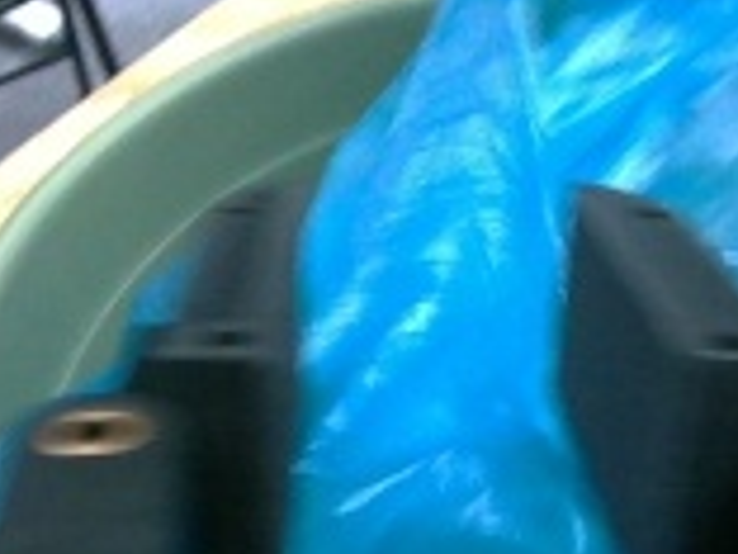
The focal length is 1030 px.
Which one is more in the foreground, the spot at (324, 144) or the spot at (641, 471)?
spot at (641, 471)
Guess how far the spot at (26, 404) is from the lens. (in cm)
19.1
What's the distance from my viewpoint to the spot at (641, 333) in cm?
8.3
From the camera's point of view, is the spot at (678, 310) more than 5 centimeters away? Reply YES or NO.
YES
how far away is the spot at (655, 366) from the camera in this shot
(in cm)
8.0
